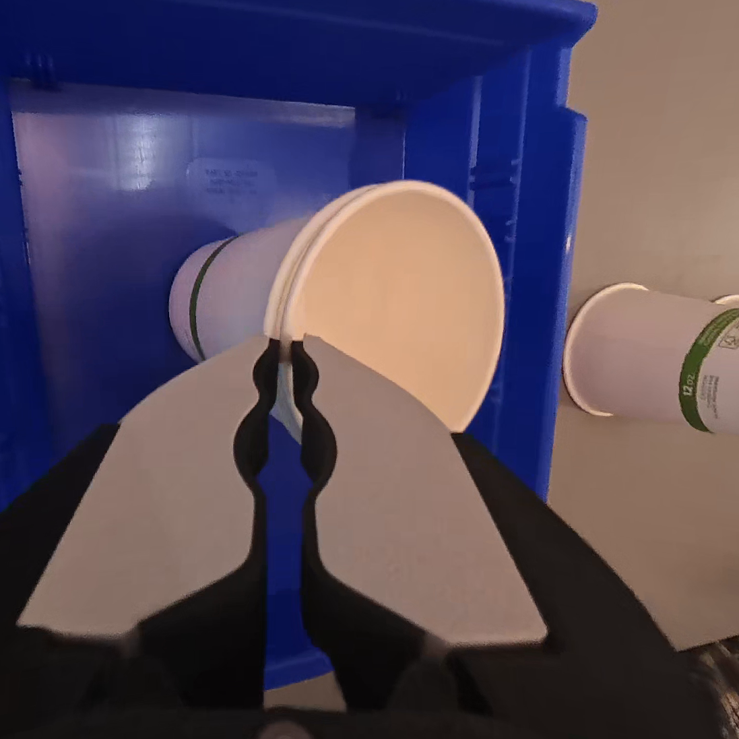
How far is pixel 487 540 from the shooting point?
7.8cm

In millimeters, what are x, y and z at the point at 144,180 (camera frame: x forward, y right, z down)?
(231, -102, -84)

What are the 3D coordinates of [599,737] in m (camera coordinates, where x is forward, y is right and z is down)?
(0.058, 0.022, 0.037)

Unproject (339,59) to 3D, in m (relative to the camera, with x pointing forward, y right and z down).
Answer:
(0.217, -0.014, -0.122)

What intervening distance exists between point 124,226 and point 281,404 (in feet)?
0.47

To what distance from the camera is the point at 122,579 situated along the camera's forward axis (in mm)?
64

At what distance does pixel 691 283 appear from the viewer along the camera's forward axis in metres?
0.41

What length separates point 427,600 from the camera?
68 mm

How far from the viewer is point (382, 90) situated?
0.828ft

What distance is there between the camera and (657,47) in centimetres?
35.5

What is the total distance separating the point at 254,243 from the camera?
0.550ft

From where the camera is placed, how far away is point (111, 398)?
0.24 meters

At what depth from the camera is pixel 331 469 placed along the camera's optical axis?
8.9 centimetres
